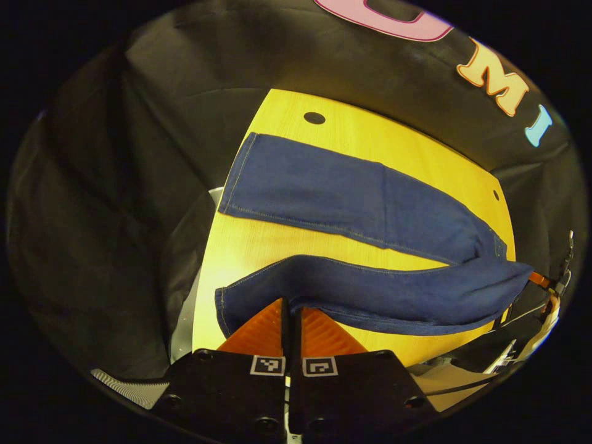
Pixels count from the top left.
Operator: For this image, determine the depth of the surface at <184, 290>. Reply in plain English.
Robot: That's 83.0 centimeters.
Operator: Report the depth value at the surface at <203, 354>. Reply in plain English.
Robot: The surface at <203, 354> sits about 6.0 centimeters away.
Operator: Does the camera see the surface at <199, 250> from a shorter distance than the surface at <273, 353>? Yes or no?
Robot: No
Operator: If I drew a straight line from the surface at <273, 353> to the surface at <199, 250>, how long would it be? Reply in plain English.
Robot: They're about 94.4 centimeters apart.
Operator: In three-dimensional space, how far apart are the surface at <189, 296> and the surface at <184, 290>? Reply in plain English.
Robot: Around 4.4 centimeters, point to point.
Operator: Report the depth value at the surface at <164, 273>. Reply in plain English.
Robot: The depth is 68.5 centimeters.
